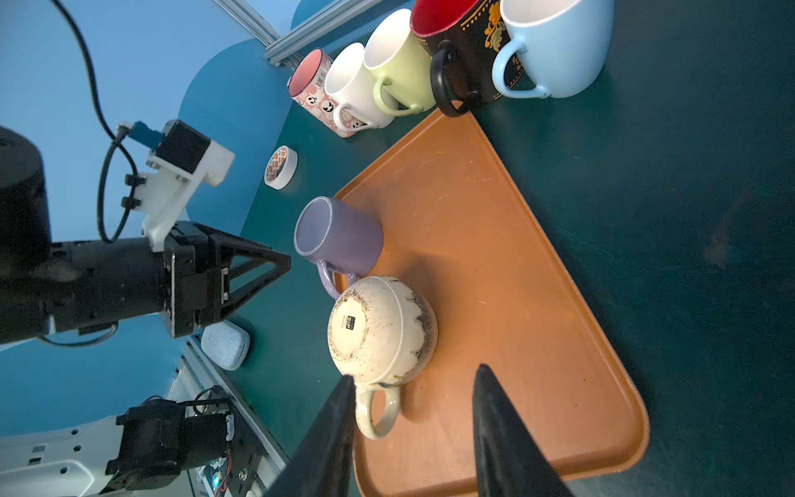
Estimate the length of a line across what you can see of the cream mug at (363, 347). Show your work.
Physical size ~ 9.1 cm
Edge pixels: (328, 328), (415, 376)
Size in pixels = sqrt((415 - 328)**2 + (376 - 328)**2) = 99 px
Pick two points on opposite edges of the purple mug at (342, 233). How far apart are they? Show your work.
Physical size ~ 8.9 cm
Edge pixels: (310, 261), (366, 214)
Size in pixels = sqrt((366 - 310)**2 + (261 - 214)**2) = 73 px
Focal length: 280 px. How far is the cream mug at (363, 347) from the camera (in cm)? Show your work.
Distance = focal length * physical size / size in pixels = 280 * 9.1 / 99 = 25.7 cm
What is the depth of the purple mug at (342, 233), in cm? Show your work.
Distance = focal length * physical size / size in pixels = 280 * 8.9 / 73 = 34.1 cm
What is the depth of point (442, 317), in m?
0.297
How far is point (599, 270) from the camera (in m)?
0.230
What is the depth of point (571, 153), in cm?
27.5
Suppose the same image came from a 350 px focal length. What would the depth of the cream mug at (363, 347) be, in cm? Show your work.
Distance = focal length * physical size / size in pixels = 350 * 9.1 / 99 = 32.2 cm
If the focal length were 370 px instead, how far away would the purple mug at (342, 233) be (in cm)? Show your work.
Distance = focal length * physical size / size in pixels = 370 * 8.9 / 73 = 45.1 cm
